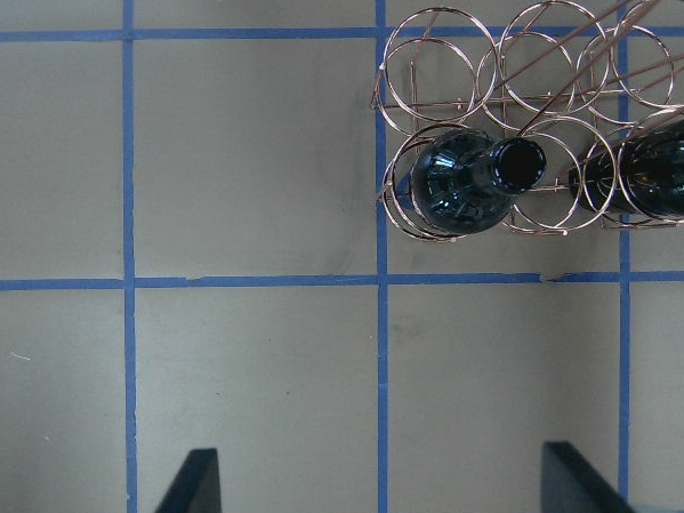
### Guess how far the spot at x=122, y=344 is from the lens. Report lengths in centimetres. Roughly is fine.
~51 cm

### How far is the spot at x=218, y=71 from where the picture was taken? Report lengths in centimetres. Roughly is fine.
~51 cm

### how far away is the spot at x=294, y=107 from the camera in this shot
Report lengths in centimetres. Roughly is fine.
~51 cm

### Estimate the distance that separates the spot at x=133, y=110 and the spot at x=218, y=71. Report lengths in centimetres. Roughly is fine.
~9 cm

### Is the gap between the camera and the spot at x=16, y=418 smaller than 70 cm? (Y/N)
Y

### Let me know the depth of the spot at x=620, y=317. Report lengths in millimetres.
~518 mm

